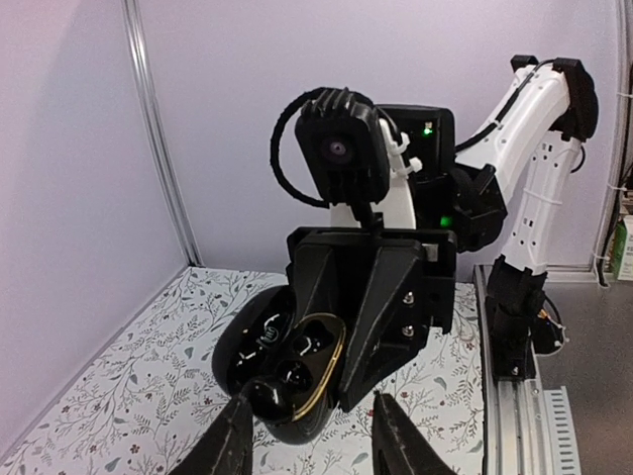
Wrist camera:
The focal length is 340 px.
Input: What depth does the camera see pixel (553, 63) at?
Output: 30.1 cm.
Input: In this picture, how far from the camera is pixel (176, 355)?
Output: 58.2 cm.
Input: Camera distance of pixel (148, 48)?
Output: 68.0 cm.
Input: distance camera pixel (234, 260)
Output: 90.6 cm.
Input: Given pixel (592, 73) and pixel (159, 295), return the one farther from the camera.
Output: Pixel (159, 295).
